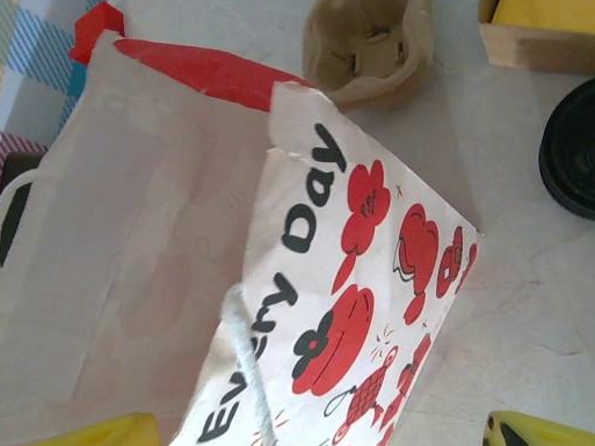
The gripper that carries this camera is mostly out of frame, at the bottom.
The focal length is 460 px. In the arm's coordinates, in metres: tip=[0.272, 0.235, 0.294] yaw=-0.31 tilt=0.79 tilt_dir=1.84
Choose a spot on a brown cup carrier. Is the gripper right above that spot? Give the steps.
Brown cup carrier: at (369, 42)
Spot straight below the gripper: (504, 370)
Error right in the picture ~ -0.086 m
Error up in the picture ~ 0.283 m
Picture right, in the arm's axes = (cos(yaw), sin(yaw)) = (cos(-0.31), sin(-0.31)) = (0.952, -0.305)
Picture up, in the arm's axes = (-sin(yaw), cos(yaw)) = (0.305, 0.952)
Move = error right * picture right + error up * picture up = -0.086 * (0.952, -0.305) + 0.283 * (0.305, 0.952) = (0.004, 0.296) m
Goal = tip + move = (0.272, 0.235) + (0.004, 0.296) = (0.276, 0.531) m
Distance to move = sqrt(0.004**2 + 0.296**2) = 0.296 m
Lined up (within 0.02 m)? 0.296 >= 0.02, so no
